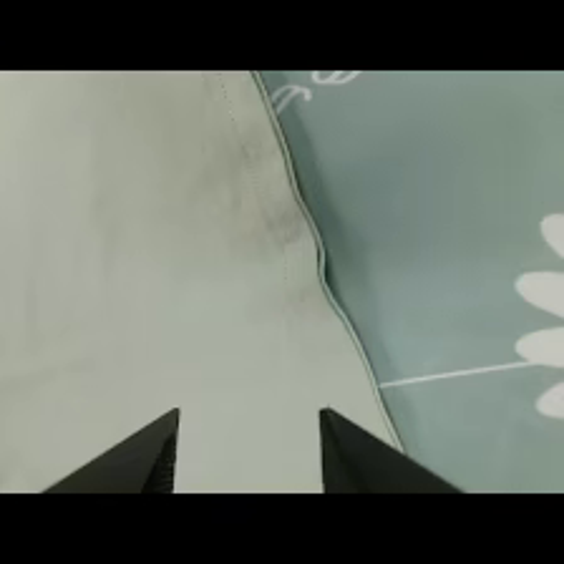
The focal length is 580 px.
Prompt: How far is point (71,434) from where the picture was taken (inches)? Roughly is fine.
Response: It's roughly 14 inches from the lens.

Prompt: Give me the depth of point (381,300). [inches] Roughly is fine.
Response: Depth: 9 inches.

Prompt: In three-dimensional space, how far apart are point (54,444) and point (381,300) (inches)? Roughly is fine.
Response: Estimated: 9 inches.

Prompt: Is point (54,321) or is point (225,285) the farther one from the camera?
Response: Probably point (54,321).

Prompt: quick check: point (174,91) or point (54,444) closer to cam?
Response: It looks like point (174,91) is nearer.

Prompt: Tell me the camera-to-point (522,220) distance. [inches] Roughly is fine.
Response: It's about 8 inches away.

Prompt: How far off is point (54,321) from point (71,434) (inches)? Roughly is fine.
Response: It comes to 3 inches.

